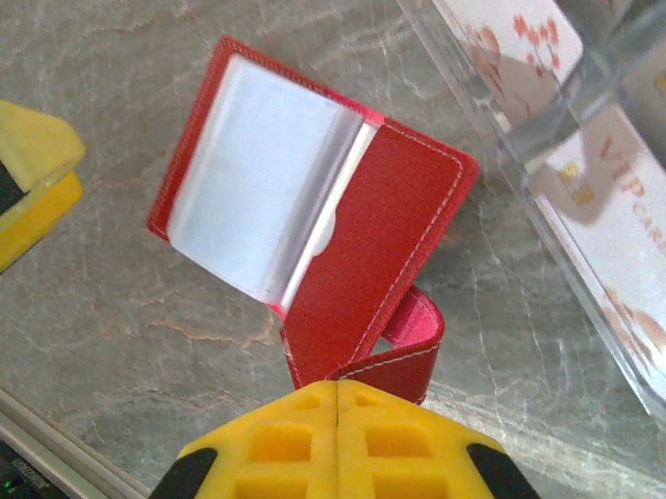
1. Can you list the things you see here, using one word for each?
wallet, cards, box, gripper, surface
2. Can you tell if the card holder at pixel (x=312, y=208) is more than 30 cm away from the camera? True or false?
False.
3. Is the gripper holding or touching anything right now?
Its yellow jaws appear to be at the strap of the open folder, touching or gripping it.
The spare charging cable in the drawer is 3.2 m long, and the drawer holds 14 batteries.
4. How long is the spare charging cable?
3.2 m
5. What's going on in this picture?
A yellow gripper reaches toward an open red wallet with clear sleeves on a grey marbled surface, beside a clear box of printed cards.
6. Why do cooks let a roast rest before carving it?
So it keeps more juice
